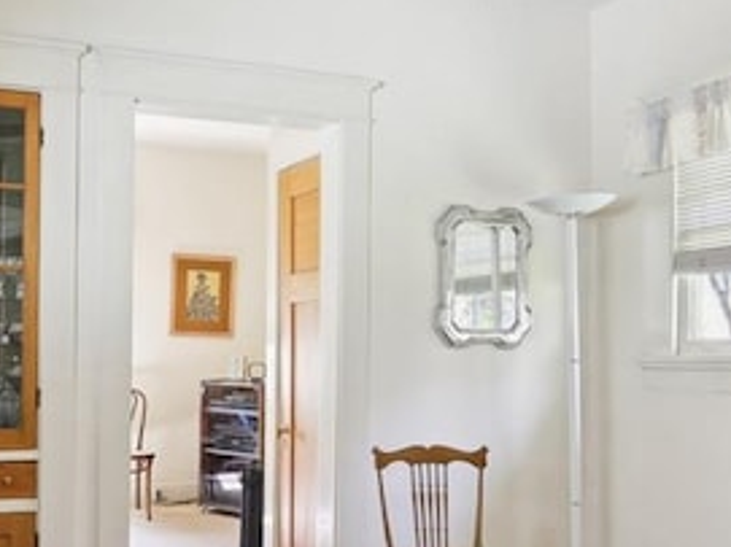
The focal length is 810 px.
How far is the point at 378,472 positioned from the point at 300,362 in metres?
1.02

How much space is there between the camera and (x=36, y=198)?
9.58 feet

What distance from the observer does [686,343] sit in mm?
3902

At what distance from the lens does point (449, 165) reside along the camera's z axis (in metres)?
3.90

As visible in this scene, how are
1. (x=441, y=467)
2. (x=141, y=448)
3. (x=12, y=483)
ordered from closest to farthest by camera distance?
(x=12, y=483) → (x=441, y=467) → (x=141, y=448)

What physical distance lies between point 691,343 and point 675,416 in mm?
317

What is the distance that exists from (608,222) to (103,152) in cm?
242

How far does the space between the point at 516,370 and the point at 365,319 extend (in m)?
0.80

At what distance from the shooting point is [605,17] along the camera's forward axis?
4.34 m

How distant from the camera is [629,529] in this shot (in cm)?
397

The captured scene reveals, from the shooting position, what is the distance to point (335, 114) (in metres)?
3.61

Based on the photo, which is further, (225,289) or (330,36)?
(225,289)

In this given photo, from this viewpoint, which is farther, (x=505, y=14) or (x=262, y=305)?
(x=262, y=305)

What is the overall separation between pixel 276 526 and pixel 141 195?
11.8 feet

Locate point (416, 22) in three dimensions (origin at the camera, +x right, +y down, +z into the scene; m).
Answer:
(0.18, -1.10, 3.87)

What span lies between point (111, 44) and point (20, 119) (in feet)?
1.53

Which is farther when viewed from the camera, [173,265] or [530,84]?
[173,265]

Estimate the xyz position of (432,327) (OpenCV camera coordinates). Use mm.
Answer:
(267, 248, 3766)

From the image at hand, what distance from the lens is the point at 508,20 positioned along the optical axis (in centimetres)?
412

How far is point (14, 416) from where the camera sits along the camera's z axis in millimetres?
2840

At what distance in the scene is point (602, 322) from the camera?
4.20 meters

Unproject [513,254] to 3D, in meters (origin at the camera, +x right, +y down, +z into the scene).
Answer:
(0.63, -0.07, 4.03)

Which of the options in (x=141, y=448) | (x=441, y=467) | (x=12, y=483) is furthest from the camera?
(x=141, y=448)
